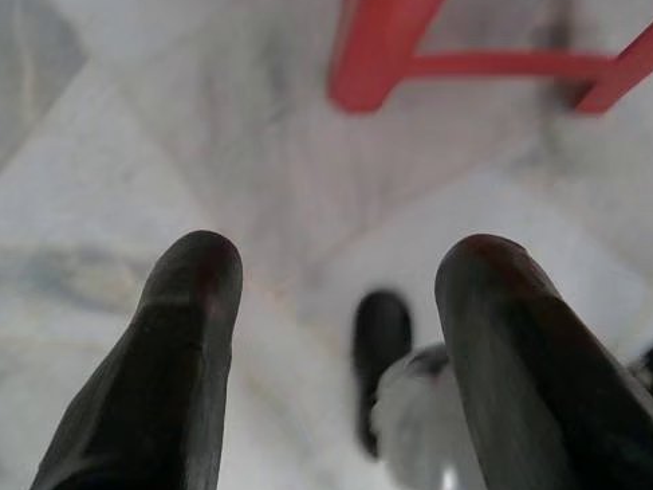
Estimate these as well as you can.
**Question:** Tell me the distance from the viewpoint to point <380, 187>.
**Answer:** Its depth is about 666mm.

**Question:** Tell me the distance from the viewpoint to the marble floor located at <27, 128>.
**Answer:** Its depth is about 666mm.

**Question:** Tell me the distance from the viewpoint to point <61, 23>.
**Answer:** Its depth is about 668mm.

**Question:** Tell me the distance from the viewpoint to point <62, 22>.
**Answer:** Its depth is about 668mm.

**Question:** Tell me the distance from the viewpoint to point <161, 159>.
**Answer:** Its depth is about 666mm.

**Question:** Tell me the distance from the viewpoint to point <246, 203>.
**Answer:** Its depth is about 665mm.

